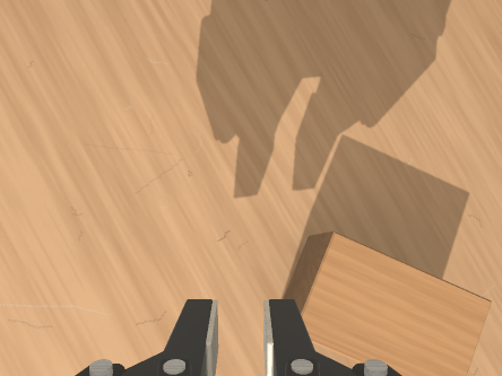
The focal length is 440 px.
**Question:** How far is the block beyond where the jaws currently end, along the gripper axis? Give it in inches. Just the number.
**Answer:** 0.6

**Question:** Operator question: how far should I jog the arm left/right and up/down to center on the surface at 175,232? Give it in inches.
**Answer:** left by 1.0 / up by 0.5

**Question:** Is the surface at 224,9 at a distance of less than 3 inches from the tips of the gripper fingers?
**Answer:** no

